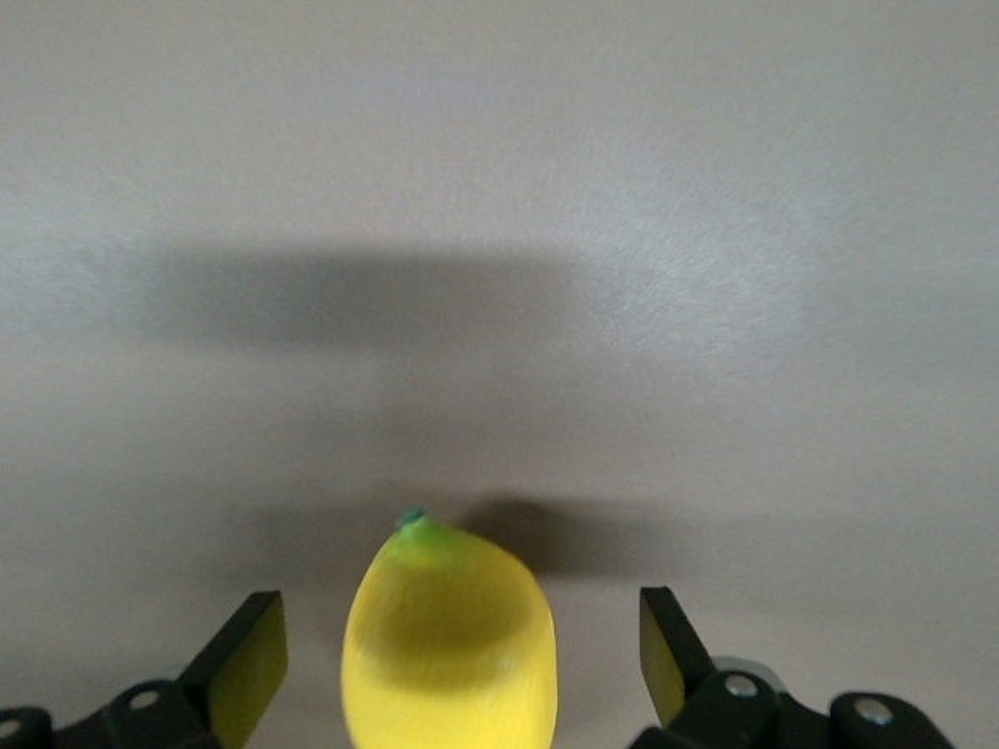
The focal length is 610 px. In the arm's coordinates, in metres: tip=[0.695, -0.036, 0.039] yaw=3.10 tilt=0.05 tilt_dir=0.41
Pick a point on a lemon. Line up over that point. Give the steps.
Lemon: at (448, 640)
Where the gripper would land: (463, 596)
Error right in the picture: about -0.003 m
Error up in the picture: about -0.005 m
Picture right, in the arm's axes = (cos(yaw), sin(yaw)) = (cos(3.10), sin(3.10)) = (-0.999, 0.042)
Picture up, in the arm's axes = (-sin(yaw), cos(yaw)) = (-0.042, -0.999)
Move = error right * picture right + error up * picture up = -0.003 * (-0.999, 0.042) + (-0.005) * (-0.042, -0.999) = (0.003, 0.005) m
Target = tip + move = (0.695, -0.036) + (0.003, 0.005) = (0.698, -0.031) m
Distance to move = sqrt(0.003^2 + 0.005^2) = 0.006 m
Lined up before the move (within 0.02 m)? 0.006 < 0.02, so yes
